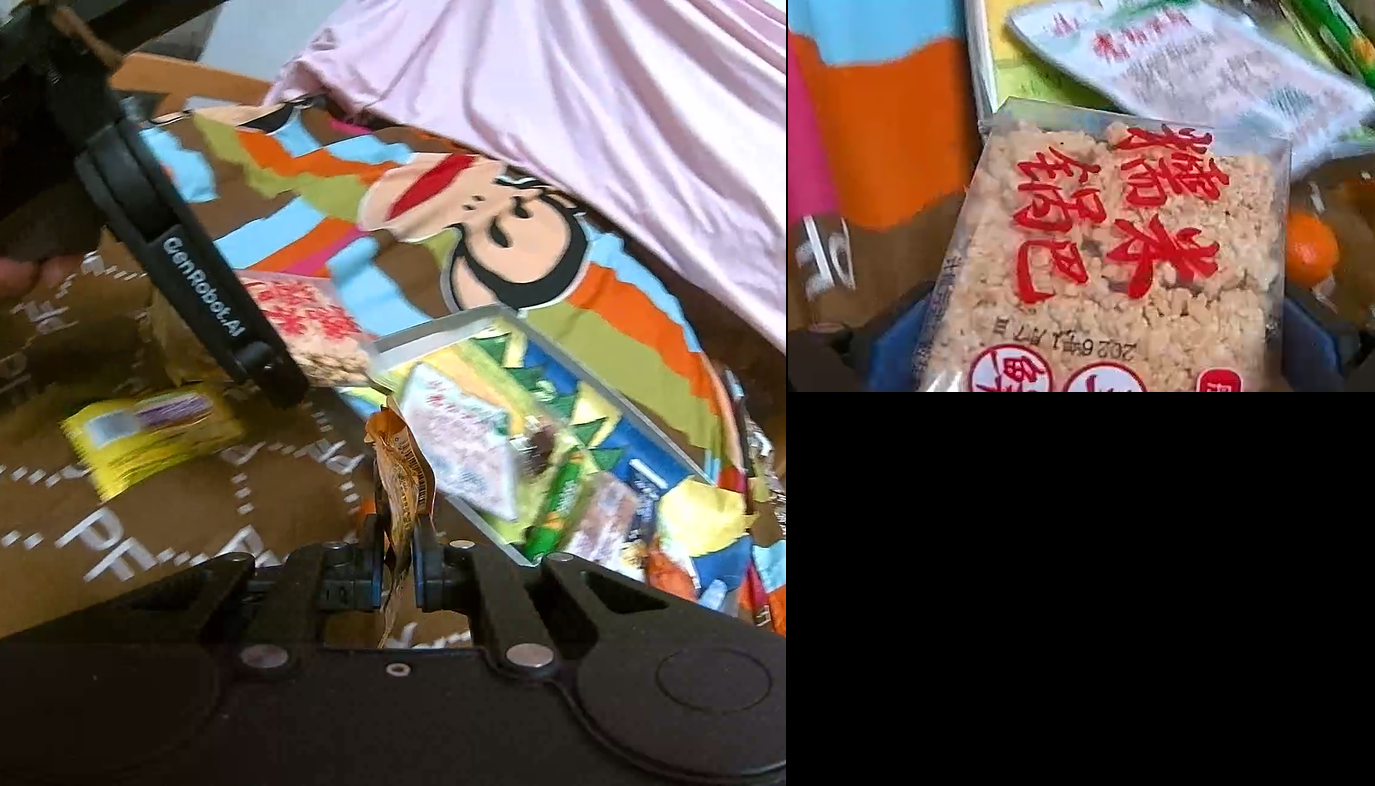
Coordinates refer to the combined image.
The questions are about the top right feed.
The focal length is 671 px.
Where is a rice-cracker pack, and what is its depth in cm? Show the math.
Location: (1103, 291)
Opposite edges: (938, 282), (1277, 331)
Apparent span = √((1277 − 938)² + (331 − 282)²) = 343 px
True span ≈ 6.8 cm
Distance from the camera = focal length × true span ÷ apparent span = 671 × 6.8 ÷ 343 = 13.3 cm
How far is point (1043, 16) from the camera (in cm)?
32.1
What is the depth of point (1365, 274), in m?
0.254
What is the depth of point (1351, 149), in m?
0.257
